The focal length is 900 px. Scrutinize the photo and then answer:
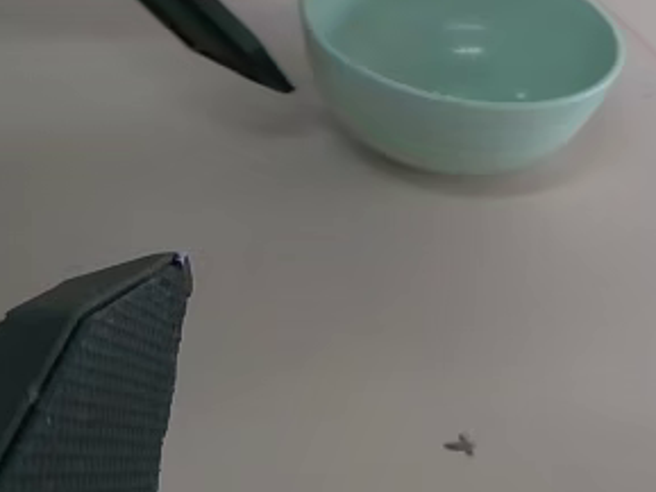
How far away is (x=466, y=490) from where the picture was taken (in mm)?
265

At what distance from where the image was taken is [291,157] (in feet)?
1.19

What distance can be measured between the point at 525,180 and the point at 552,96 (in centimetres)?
5.4

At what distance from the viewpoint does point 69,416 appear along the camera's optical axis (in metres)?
0.07

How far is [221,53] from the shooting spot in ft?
1.17

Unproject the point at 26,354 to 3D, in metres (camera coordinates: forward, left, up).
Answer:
(0.074, 0.024, -0.009)

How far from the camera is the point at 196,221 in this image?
1.090 feet

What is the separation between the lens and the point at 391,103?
33.6 centimetres

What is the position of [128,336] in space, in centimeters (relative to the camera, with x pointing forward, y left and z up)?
(8.8, 1.9, -0.9)

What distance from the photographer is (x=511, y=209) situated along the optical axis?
35.6 centimetres

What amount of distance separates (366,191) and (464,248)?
0.04 meters

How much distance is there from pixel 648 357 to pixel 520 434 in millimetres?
62

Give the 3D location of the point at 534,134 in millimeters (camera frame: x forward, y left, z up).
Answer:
(347, -82, 44)

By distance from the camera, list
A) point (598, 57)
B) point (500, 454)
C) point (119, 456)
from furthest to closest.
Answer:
point (598, 57)
point (500, 454)
point (119, 456)

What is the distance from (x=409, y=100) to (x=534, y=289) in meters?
0.08

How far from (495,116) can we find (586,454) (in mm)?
127

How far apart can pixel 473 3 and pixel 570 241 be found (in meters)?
0.14

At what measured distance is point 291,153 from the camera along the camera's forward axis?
36.4 centimetres

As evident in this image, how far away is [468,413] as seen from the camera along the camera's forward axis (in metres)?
0.29

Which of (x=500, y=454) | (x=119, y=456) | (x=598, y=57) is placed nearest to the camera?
(x=119, y=456)

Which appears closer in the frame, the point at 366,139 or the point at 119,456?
the point at 119,456

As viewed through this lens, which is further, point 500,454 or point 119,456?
point 500,454

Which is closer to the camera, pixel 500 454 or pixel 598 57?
pixel 500 454
